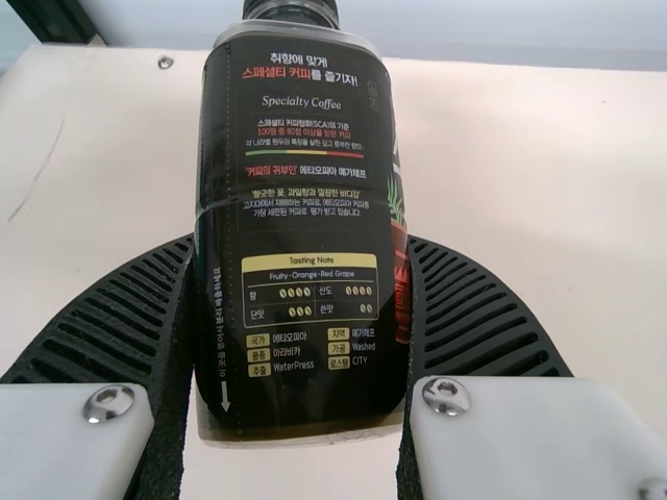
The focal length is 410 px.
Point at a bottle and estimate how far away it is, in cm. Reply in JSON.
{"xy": [302, 271], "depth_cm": 9.2}
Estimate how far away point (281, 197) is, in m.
0.10
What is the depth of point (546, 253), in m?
0.23
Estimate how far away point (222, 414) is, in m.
0.09
